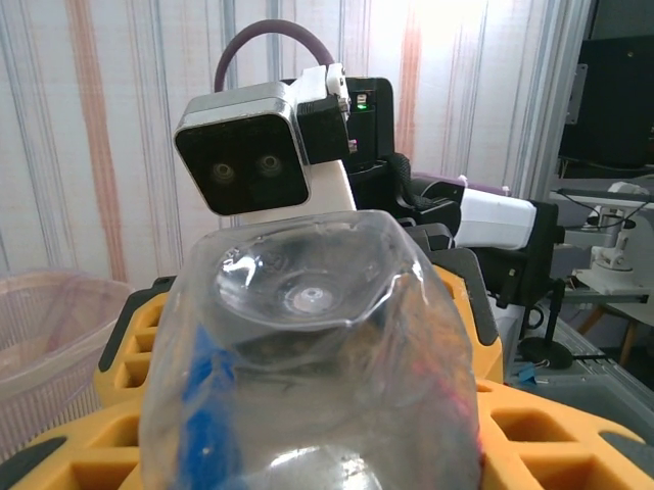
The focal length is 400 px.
the point at (408, 62) further from lens than the point at (616, 202) no
Of the point at (81, 123) and the point at (595, 206), which one is farther from the camera? the point at (595, 206)
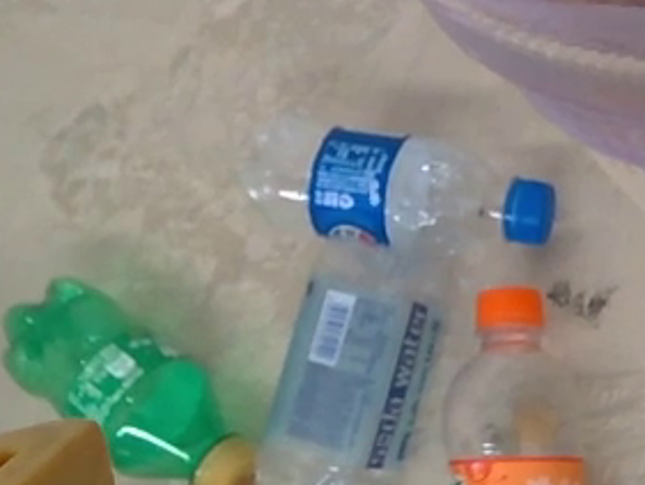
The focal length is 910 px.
the point at (246, 122) further from lens than the point at (581, 293) yes
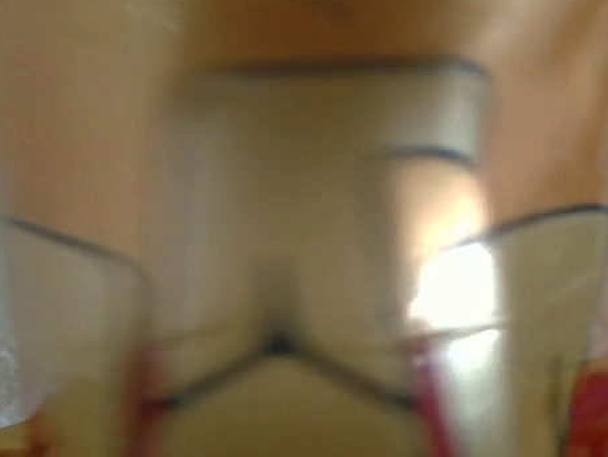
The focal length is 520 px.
the point at (25, 349) further from lens than the point at (227, 419) yes
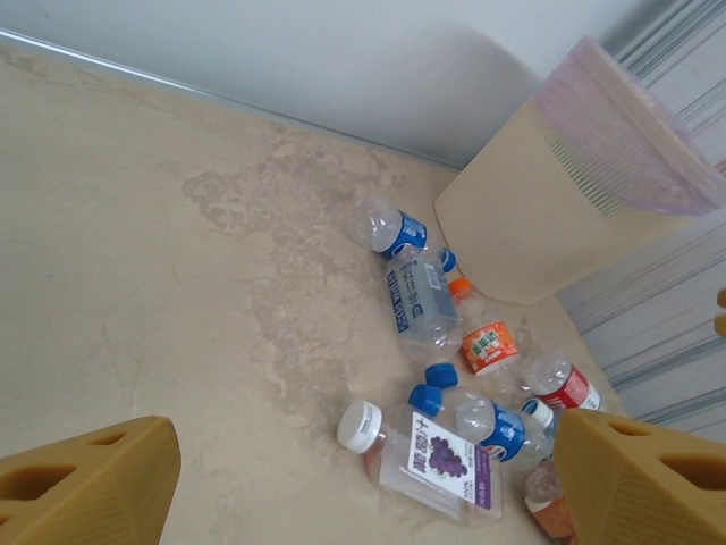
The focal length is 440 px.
the point at (522, 292) further from lens than the point at (270, 321) yes
